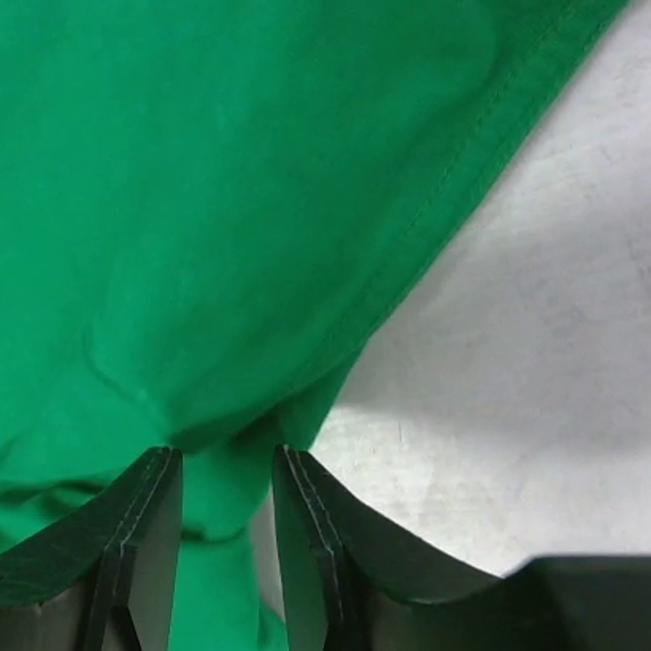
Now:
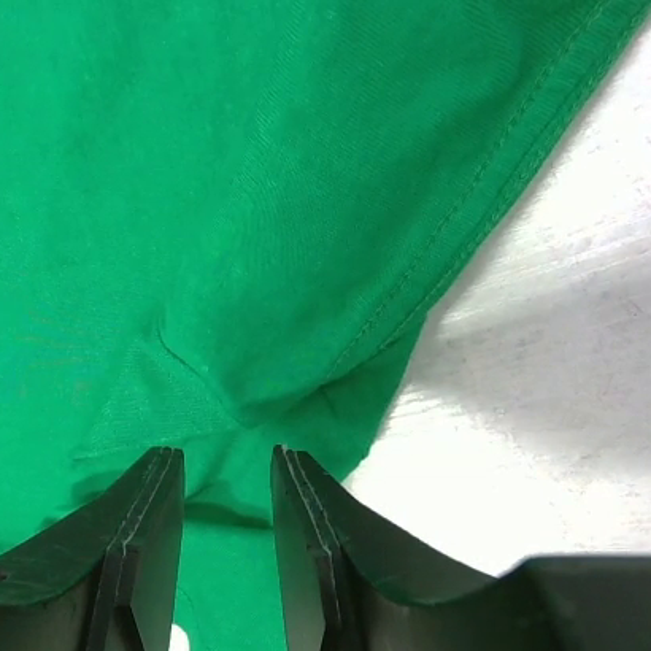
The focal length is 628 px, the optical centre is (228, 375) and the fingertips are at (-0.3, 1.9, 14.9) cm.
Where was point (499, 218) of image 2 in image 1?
[463, 222]
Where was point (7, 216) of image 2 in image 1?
out of view
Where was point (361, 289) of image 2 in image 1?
[325, 299]
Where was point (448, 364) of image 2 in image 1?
[393, 365]
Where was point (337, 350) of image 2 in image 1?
[295, 364]
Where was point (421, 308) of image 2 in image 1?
[384, 316]
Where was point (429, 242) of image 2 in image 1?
[395, 246]
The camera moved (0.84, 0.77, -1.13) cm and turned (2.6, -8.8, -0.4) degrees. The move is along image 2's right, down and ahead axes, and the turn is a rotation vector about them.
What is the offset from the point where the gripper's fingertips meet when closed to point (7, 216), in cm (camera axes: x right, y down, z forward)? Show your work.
Match in image 1: out of view, so can't triangulate
Depth ≈ 21.7 cm
Right of the camera = (x − centre x) × depth / focal length = (7 − 228) × 21.7 / 628 = -7.6 cm
Down from the camera = (y − centre y) × depth / focal length = (216 − 375) × 21.7 / 628 = -5.5 cm
Offset = (right, down, depth) − fingertips = (-7.6, -5.5, 21.7) − (-0.3, 1.9, 14.9) = (-7.3, -7.4, 6.8) cm
Between the fingers? no
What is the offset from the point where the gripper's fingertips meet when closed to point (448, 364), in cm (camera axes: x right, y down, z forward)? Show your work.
Match in image 1: (393, 365)
Lens distortion: small
Corrected for the turn = (393, 365) rotated by (-2.6, 8.8, 0.4) degrees = (501, 395)
Parallax in x = 501 − 448 = 53 px
Pixels from centre = 501 − 228 = 273 px
Depth = (focal length × move right − pixels from centre × move ahead) / parallax = (628 × 0.84 − 273 × (-1.13)) / 53 = (527.52 − (-308.49)) / 53 = 836.01 / 53 = 15.8 cm
Right of the camera = (x − centre x) × depth / focal length = (448 − 228) × 15.8 / 628 = 5.5 cm
Down from the camera = (y − centre y) × depth / focal length = (364 − 375) × 15.8 / 628 = -0.3 cm
Offset = (right, down, depth) − fingertips = (5.5, -0.3, 15.8) − (-0.3, 1.9, 14.9) = (5.8, -2.2, 0.9) cm
Between the fingers? no
